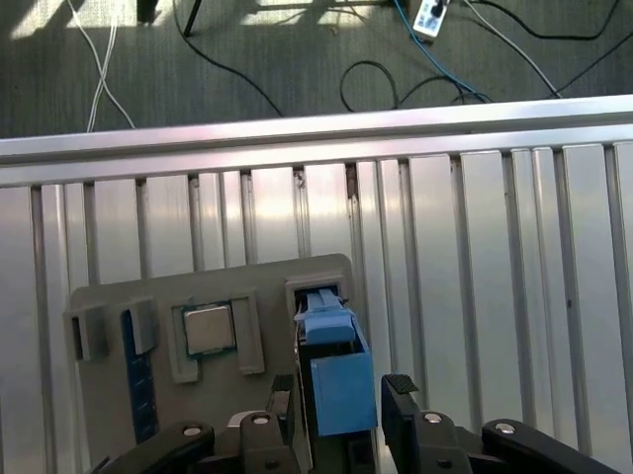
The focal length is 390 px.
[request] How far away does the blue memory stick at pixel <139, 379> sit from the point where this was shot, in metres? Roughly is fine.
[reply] About 0.27 metres.
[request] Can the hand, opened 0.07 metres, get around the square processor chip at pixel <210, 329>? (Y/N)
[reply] Y.
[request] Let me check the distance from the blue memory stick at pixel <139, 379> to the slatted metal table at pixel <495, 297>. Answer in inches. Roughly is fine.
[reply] About 10 inches.
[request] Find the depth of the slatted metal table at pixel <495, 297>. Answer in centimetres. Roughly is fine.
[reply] About 30 centimetres.
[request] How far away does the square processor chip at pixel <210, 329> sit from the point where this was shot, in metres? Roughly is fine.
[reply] About 0.27 metres.
